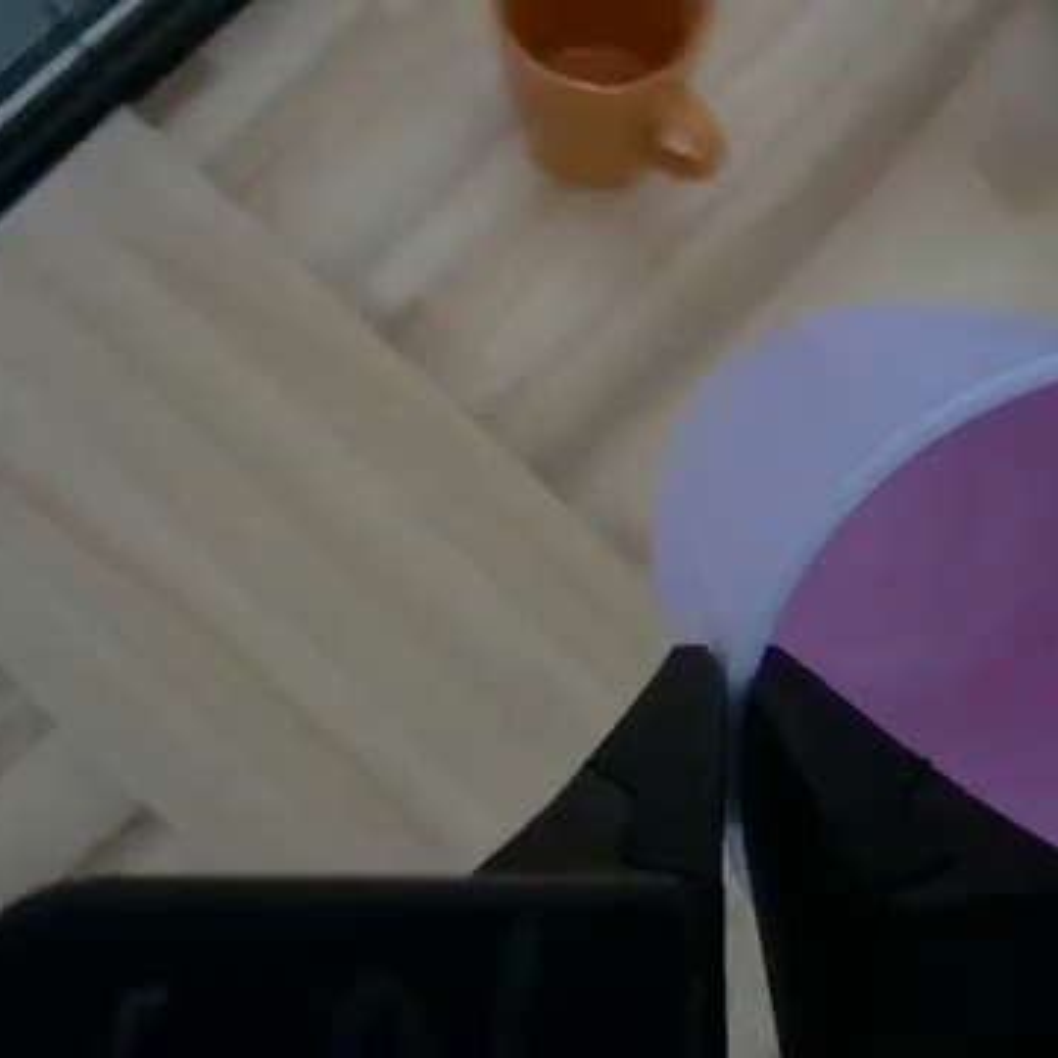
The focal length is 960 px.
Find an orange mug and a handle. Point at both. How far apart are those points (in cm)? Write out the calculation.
Orange mug: pixel (601, 54), depth ≈ 41.8 cm
Handle: pixel (686, 142), depth ≈ 37.0 cm
Offset across the image ≈ 6.9 cm
Depth offset = 41.8 - 37.0 = 4.8 cm
Straight-line distance = √(offset across the image² + depth offset²) = √(6.9² + 4.8²) = 8.4 cm
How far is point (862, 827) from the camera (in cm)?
6.5
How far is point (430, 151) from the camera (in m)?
0.43
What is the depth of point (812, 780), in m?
0.07
